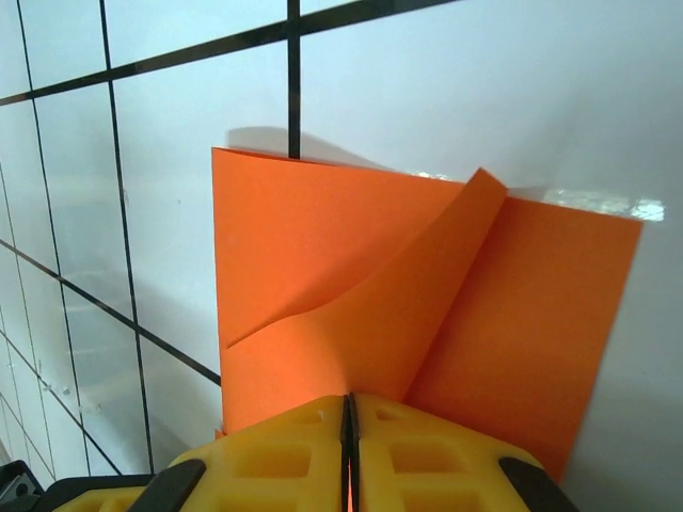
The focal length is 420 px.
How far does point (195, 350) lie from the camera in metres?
0.146

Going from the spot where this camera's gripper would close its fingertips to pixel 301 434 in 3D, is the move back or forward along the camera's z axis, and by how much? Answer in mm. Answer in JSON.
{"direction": "back", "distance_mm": 21}

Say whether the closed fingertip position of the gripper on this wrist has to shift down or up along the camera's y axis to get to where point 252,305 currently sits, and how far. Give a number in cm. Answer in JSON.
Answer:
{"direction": "up", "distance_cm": 2.2}

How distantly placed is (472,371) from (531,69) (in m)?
0.050

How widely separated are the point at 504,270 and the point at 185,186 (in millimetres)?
101

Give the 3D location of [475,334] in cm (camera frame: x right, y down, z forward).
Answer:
(2.4, 1.3, 7.4)

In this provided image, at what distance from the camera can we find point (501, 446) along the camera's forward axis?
0.217ft

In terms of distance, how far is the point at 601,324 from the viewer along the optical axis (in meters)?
0.061

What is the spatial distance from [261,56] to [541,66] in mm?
64

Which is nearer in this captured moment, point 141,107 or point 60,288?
point 141,107

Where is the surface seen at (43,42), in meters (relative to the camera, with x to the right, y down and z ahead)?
(-0.138, -0.101, 0.193)

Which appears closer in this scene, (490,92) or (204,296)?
(490,92)

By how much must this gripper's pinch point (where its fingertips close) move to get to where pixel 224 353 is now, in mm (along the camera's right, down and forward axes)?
(-38, -6, 37)

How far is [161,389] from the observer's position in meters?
0.172

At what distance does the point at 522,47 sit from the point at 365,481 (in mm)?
67

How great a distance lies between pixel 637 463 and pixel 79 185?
22.2cm

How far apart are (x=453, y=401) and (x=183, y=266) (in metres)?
0.100

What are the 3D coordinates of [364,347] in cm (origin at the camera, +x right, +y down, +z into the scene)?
(0.5, 1.8, 8.7)

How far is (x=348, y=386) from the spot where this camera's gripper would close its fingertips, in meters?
0.007

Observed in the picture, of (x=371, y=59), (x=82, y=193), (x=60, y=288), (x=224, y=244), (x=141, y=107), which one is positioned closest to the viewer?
(x=371, y=59)

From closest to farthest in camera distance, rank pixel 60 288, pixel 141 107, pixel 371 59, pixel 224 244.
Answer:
pixel 371 59 < pixel 224 244 < pixel 141 107 < pixel 60 288

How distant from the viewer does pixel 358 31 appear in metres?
0.080

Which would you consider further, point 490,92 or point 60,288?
point 60,288

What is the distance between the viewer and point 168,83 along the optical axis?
0.128 metres

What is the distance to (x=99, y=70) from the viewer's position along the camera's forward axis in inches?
6.23

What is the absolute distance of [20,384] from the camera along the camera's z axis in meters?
0.385

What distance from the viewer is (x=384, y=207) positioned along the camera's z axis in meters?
0.081
